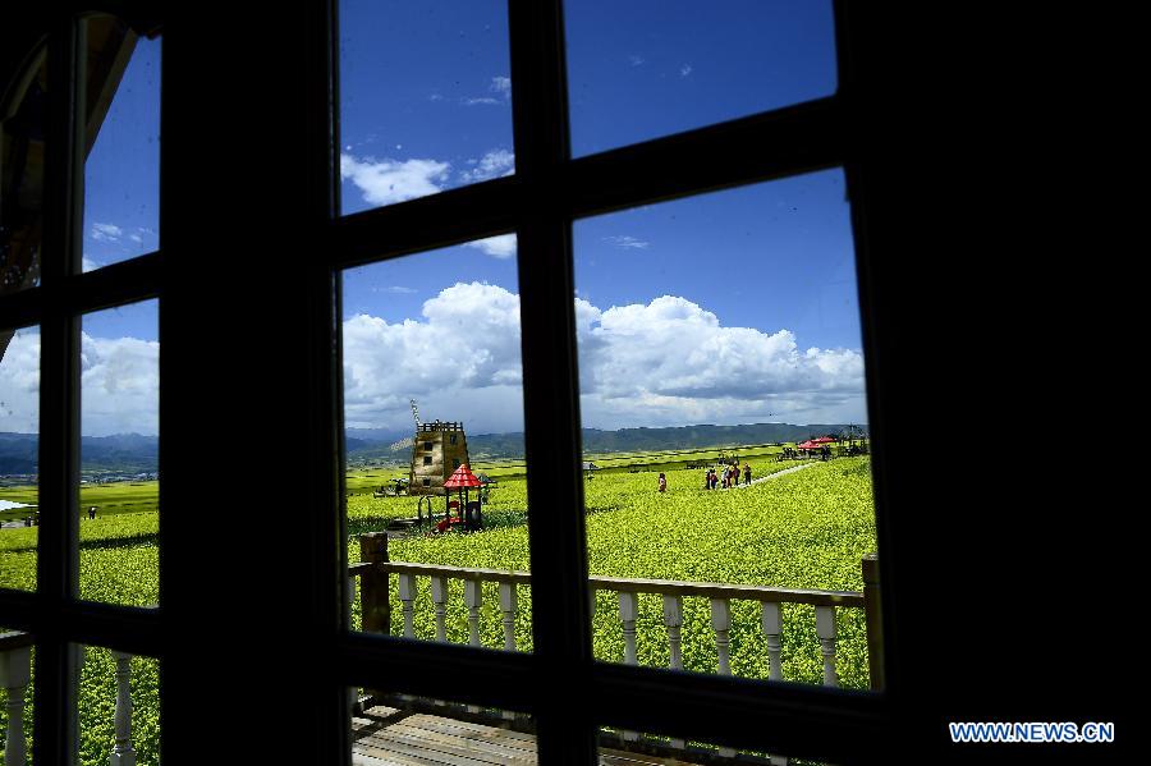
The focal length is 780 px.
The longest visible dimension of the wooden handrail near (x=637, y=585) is 2.6 m.
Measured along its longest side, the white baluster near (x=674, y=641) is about 0.8 m.
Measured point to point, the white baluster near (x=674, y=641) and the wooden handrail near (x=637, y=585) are 0.4 m apart.
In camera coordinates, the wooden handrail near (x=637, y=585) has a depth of 4.3 m.
